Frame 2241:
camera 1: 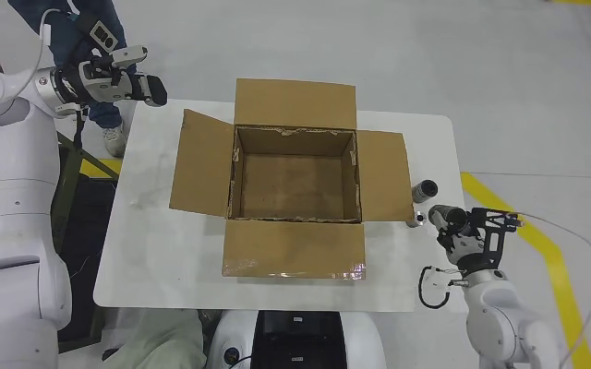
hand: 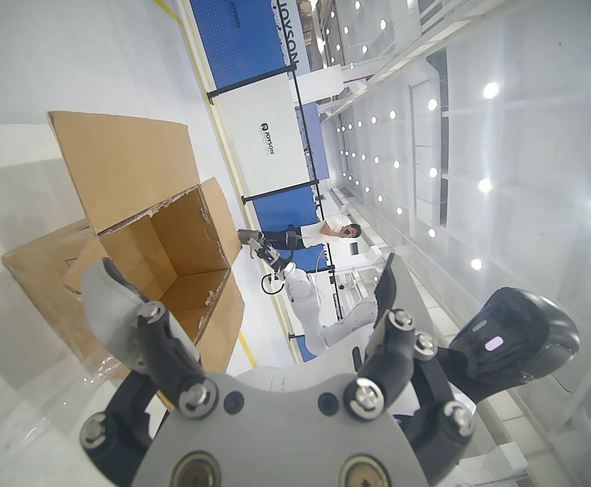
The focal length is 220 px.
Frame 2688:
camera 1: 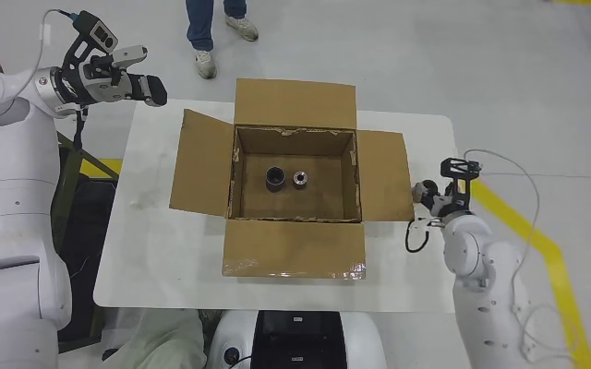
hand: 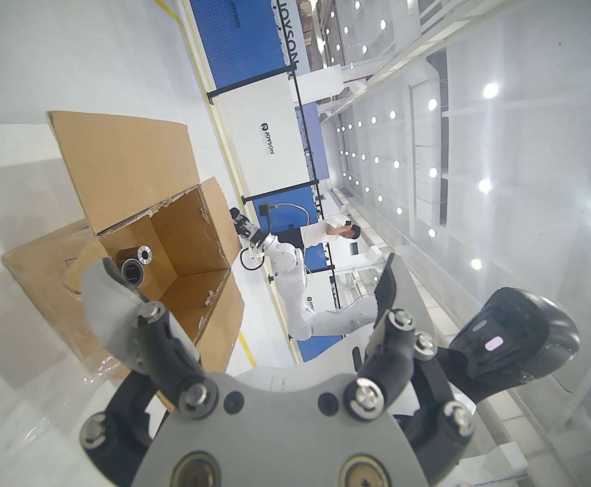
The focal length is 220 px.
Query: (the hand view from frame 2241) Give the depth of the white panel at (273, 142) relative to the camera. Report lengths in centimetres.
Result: 286.3 cm.
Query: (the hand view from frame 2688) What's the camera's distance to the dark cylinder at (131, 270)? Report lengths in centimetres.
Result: 37.6 cm.
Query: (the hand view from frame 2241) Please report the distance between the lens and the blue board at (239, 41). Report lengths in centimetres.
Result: 240.2 cm.
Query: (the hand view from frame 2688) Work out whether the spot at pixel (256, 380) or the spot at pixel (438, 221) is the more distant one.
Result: The spot at pixel (438, 221).
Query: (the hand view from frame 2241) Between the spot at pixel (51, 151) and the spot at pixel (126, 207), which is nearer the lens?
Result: The spot at pixel (126, 207).
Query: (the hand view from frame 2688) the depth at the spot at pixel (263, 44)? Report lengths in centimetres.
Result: 244.7 cm.
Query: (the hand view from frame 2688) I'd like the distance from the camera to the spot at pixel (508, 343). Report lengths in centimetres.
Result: 41.3 cm.
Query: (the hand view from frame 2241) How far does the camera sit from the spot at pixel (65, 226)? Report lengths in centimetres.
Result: 33.5 cm.
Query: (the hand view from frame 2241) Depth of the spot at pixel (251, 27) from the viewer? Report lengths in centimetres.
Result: 233.4 cm.
